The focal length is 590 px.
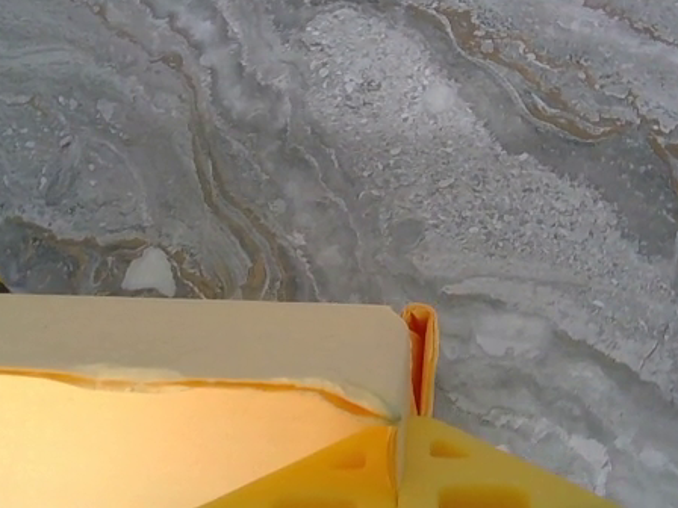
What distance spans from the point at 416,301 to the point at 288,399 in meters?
0.120

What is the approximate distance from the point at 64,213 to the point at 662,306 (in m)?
0.225

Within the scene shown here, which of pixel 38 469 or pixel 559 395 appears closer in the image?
pixel 38 469

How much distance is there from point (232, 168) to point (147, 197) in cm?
3.5

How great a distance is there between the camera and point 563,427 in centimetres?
18.5

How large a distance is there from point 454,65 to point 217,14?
105 mm

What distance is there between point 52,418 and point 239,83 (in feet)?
0.556

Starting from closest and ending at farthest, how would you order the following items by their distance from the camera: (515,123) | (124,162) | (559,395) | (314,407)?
(314,407), (559,395), (515,123), (124,162)

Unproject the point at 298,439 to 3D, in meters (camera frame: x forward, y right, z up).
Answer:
(0.094, -0.006, -0.029)

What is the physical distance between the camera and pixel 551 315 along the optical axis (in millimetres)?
194

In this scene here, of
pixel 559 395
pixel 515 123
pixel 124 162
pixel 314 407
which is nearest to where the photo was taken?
pixel 314 407

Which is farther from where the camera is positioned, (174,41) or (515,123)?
(174,41)

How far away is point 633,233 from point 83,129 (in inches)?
8.59

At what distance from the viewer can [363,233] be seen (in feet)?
0.705

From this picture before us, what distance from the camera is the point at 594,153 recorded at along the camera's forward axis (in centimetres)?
20.4

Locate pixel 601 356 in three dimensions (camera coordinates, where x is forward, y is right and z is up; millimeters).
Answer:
(188, 86, -33)

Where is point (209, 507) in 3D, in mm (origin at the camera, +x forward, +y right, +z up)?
(71, -15, -29)

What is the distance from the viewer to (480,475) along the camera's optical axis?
74 mm

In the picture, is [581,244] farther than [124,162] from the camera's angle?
No

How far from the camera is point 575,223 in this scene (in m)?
0.200

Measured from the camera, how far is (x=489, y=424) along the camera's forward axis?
190 mm

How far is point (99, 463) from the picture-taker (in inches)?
4.05

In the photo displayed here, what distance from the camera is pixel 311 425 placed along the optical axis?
92 mm
